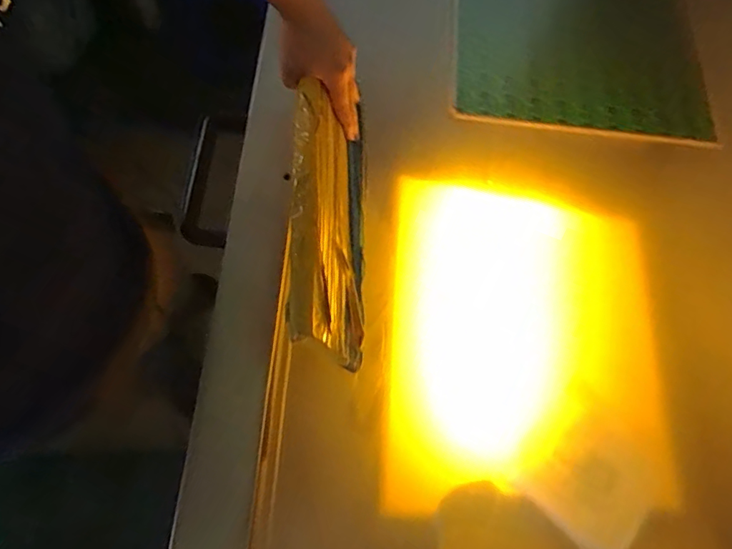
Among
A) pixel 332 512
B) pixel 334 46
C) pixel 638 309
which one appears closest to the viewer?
pixel 334 46

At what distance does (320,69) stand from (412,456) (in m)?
0.593

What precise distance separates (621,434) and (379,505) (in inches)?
15.82

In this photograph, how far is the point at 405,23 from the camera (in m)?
0.821

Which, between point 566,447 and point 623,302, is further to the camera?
point 623,302

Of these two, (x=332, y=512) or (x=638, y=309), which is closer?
(x=332, y=512)

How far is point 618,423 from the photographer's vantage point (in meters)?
0.798

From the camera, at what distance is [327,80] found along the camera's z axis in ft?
1.922

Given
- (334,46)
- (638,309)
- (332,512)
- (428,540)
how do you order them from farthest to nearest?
(638,309), (428,540), (332,512), (334,46)

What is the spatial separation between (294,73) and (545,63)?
43.4cm

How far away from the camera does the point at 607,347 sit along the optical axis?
34.27 inches

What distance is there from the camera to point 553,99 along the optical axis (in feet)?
2.440

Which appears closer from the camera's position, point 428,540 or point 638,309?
point 428,540

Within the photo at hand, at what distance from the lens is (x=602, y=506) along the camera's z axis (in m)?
0.711

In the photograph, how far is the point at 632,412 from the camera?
2.657ft

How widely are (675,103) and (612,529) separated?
0.632 metres

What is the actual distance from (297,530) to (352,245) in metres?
0.361

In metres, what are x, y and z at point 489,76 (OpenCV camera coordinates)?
(0.189, -0.303, 0.755)

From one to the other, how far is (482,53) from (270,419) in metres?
0.627

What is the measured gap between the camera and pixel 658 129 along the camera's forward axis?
2.392 feet

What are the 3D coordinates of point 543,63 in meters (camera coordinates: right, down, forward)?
(0.282, -0.336, 0.784)

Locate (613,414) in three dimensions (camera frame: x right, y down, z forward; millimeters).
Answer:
(405, 228, 806)

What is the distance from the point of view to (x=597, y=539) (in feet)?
2.242
